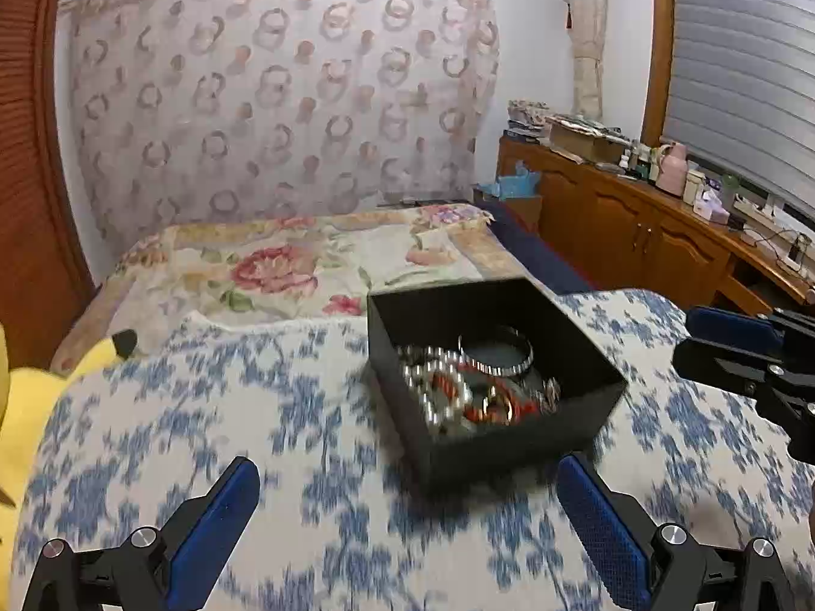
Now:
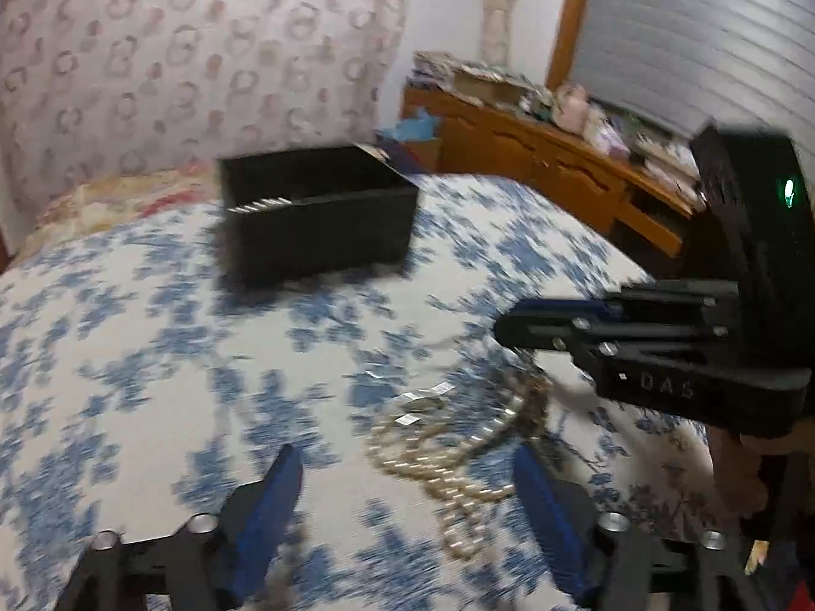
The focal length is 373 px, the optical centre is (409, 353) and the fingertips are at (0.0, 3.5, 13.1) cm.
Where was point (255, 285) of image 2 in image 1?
[438, 491]
